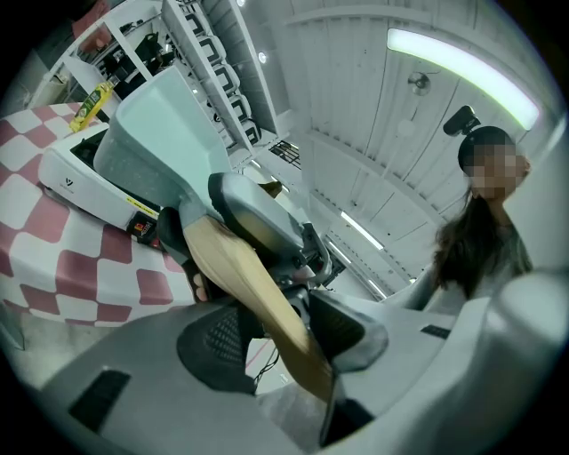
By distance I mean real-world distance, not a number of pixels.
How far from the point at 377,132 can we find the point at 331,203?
99.96 inches

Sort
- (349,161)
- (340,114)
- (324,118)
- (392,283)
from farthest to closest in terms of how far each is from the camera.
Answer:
(392,283) → (349,161) → (324,118) → (340,114)

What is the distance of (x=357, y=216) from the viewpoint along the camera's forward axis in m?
3.03

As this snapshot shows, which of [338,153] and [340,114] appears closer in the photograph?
[340,114]

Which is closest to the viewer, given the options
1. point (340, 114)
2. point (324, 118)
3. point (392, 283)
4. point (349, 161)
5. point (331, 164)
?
point (340, 114)

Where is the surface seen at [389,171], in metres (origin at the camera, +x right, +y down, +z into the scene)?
(1.585, -0.856, 1.634)

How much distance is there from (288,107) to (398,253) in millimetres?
3928

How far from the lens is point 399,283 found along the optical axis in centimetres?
319.5

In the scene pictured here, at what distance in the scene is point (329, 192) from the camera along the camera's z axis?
140.70 inches

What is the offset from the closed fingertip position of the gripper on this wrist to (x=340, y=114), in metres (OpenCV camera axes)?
(0.831, -1.778, 1.482)

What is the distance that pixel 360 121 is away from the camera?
143.6 cm

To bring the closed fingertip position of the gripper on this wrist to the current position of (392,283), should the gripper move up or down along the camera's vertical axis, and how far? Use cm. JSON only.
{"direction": "down", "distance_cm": 183.8}

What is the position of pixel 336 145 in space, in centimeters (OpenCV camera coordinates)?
(89.7, -143.0, 202.9)

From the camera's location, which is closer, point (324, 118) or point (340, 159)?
point (324, 118)

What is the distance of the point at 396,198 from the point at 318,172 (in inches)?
77.40

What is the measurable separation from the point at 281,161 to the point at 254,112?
362.7cm

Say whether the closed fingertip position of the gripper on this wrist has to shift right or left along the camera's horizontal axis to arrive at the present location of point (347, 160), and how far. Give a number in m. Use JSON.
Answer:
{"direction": "right", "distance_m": 1.150}

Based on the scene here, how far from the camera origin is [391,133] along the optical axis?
3.986 feet

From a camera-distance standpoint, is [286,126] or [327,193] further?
[327,193]

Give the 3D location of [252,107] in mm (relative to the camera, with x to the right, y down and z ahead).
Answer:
(-424, -1578, 1379)

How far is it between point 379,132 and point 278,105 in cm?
166.4

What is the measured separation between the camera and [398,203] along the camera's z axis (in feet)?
6.13

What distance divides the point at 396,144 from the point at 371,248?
2941 millimetres

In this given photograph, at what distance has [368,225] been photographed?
120.31 inches

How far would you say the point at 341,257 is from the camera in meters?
5.03

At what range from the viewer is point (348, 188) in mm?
2803

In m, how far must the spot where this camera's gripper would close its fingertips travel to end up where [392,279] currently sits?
5.03
